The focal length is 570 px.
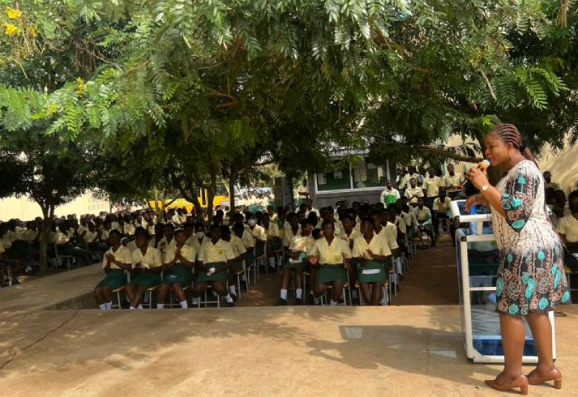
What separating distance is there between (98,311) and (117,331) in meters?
1.00

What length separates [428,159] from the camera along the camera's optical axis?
365 inches

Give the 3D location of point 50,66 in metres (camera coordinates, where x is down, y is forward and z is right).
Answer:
(-1.80, 7.90, -3.25)

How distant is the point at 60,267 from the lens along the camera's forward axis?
15355mm

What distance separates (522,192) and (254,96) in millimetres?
3089

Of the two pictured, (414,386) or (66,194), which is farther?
(66,194)

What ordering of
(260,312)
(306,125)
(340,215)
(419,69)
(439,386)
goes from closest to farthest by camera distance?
(439,386)
(419,69)
(260,312)
(306,125)
(340,215)

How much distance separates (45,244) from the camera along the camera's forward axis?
1403 centimetres

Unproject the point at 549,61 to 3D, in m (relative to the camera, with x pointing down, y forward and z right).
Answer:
(-1.25, 5.21, 2.38)

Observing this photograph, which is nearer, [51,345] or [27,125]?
[27,125]

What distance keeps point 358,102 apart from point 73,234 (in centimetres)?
1322

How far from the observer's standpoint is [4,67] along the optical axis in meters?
7.33

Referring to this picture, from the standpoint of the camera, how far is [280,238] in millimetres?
12136

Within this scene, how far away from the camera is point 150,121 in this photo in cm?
527

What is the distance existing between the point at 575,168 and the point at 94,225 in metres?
15.9

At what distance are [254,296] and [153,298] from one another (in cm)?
169

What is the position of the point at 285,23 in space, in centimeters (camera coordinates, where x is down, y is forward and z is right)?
(-110, 362, -2)

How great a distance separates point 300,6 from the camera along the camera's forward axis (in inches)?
132

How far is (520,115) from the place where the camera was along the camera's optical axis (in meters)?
7.13

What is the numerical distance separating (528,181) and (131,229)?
14999 mm

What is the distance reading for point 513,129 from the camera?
11.6ft

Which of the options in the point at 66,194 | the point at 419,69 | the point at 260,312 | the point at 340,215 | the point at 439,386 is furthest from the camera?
the point at 66,194

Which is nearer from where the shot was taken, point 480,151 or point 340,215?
point 480,151
